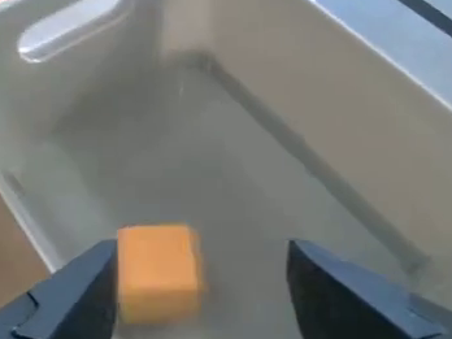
Left of the end effector or right of it, where's the orange block at (157, 248)? Tell me briefly.
=> Left, that's it.
How far ahead of the fingertips, in the direction they point, is the orange block at (157, 248)? Tell me briefly.
=> About 2.2 in along the axis.
